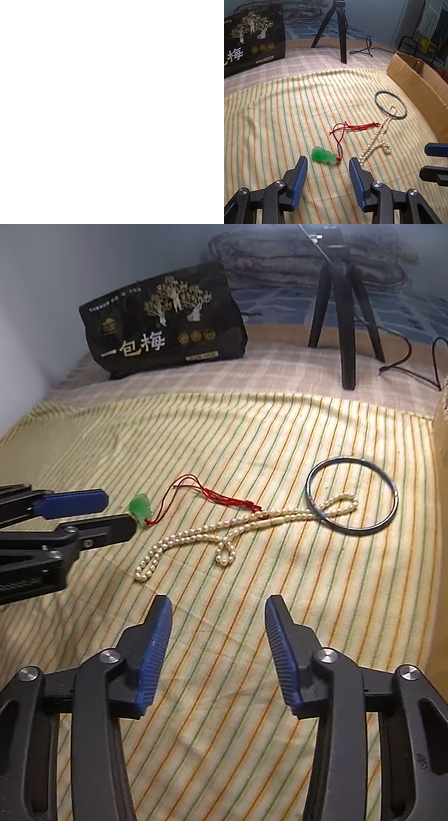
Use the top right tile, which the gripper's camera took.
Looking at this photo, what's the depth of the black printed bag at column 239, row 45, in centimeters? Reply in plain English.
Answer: In this image, the depth of the black printed bag at column 239, row 45 is roughly 18.0 centimeters.
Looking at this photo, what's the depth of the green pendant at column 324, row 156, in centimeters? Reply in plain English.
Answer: In this image, the depth of the green pendant at column 324, row 156 is roughly 14.1 centimeters.
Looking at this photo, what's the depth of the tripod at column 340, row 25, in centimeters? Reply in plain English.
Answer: In this image, the depth of the tripod at column 340, row 25 is roughly 23.5 centimeters.
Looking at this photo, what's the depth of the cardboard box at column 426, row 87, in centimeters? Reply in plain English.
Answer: In this image, the depth of the cardboard box at column 426, row 87 is roughly 17.2 centimeters.
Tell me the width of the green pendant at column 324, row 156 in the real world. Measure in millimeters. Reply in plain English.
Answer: The green pendant at column 324, row 156 has a width of 16 millimeters.
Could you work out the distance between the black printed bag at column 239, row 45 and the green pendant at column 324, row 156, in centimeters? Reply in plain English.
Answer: Between the black printed bag at column 239, row 45 and the green pendant at column 324, row 156, the distance is 29.0 centimeters.
